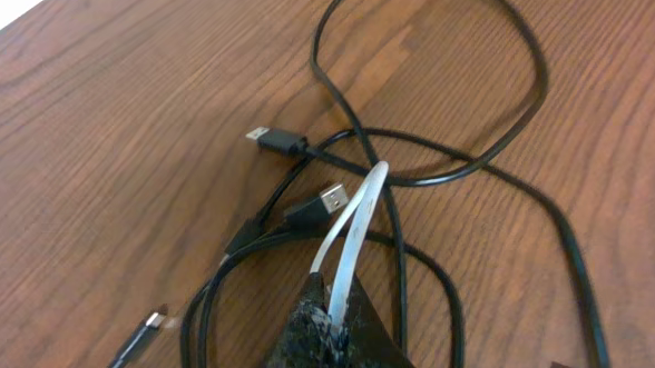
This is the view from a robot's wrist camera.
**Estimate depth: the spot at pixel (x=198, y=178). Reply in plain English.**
In this image, the depth of the spot at pixel (x=198, y=178) is roughly 22.1 cm.

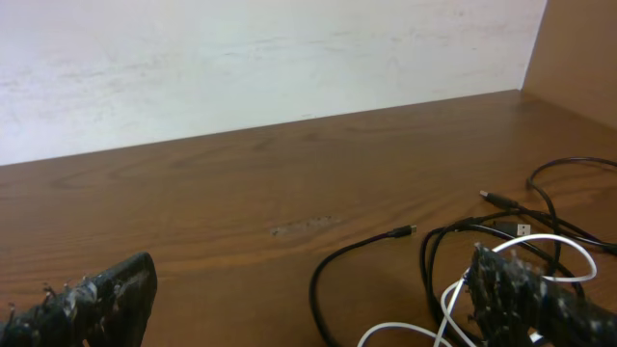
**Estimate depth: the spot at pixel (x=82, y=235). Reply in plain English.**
In this image, the depth of the spot at pixel (x=82, y=235) is roughly 38.5 cm.

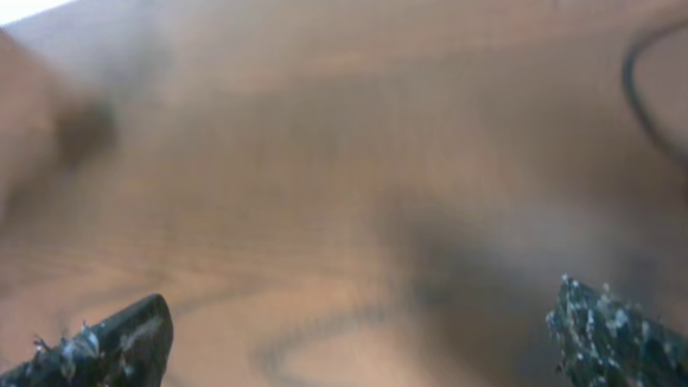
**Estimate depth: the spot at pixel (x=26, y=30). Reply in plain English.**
In this image, the depth of the spot at pixel (x=26, y=30) is roughly 69.0 cm.

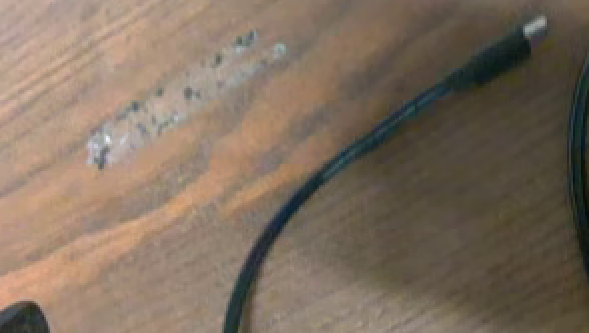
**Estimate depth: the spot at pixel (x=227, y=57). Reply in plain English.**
In this image, the depth of the spot at pixel (x=227, y=57) is roughly 22.6 cm.

